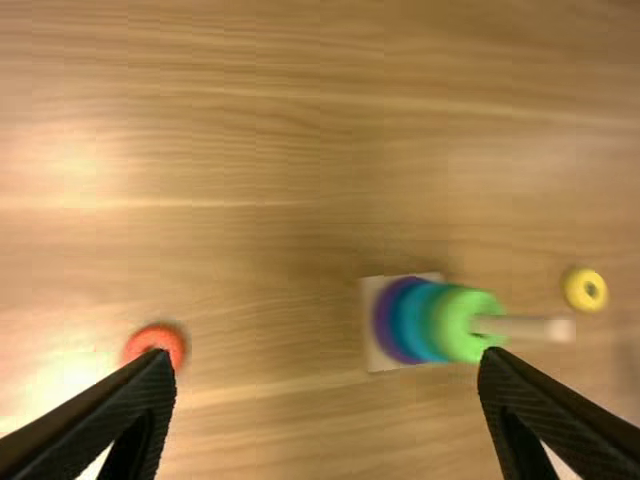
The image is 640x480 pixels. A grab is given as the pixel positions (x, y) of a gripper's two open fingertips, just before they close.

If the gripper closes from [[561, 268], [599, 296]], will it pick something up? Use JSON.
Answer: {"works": true}

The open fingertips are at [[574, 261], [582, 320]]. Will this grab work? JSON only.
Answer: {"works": true}

